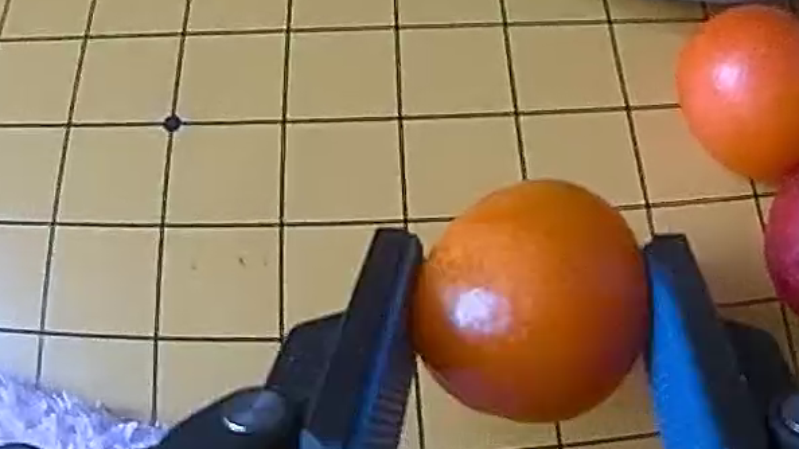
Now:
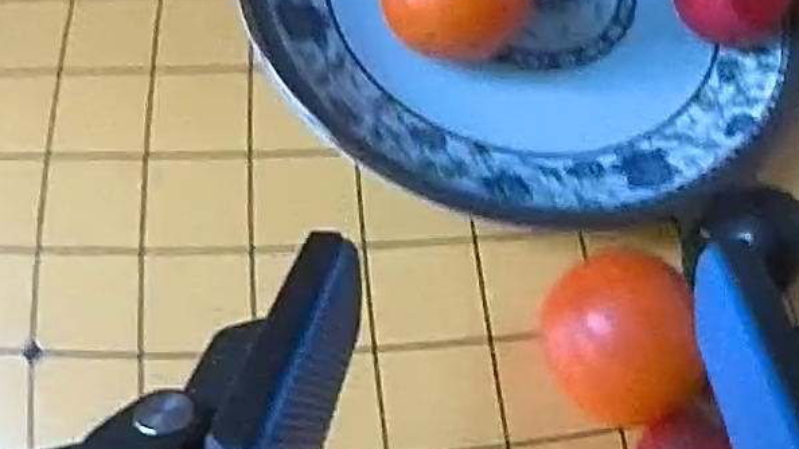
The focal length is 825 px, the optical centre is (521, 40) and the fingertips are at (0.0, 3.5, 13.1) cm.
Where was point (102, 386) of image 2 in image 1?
[243, 150]
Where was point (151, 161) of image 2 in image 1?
out of view
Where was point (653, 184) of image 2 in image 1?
out of view
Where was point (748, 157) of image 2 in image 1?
out of view
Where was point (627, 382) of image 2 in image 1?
[762, 117]
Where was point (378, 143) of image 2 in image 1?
out of view
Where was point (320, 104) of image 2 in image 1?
out of view
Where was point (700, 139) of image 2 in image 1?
out of view
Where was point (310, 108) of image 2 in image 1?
out of view
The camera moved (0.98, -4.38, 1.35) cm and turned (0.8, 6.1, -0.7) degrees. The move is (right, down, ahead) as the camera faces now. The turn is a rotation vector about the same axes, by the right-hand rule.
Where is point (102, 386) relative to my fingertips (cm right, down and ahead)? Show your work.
Same point in image 1: (243, 150)
Lens distortion: too large to triangulate
Depth by eye ~ 13.5 cm
Right of the camera ~ -8.1 cm
Down from the camera ~ 6.7 cm
From the fingertips = (right, down, depth) - fingertips = (-8.1, 6.7, 13.5) - (0.0, 3.5, 13.1) = (-8.1, 3.2, 0.4) cm
Would the fingertips close on that exact spot? no
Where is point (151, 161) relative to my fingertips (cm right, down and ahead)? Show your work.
Same point in image 1: out of view, so can't triangulate
Depth by eye ~ 16.4 cm
Right of the camera ~ -8.0 cm
Down from the camera ~ 2.6 cm
From the fingertips = (right, down, depth) - fingertips = (-8.0, 2.6, 16.4) - (0.0, 3.5, 13.1) = (-8.0, -0.9, 3.3) cm
Would the fingertips close on that exact spot? no
